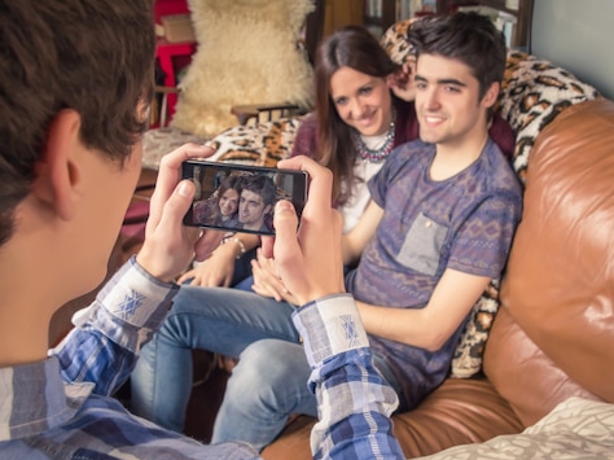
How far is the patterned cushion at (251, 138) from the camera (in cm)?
232.2
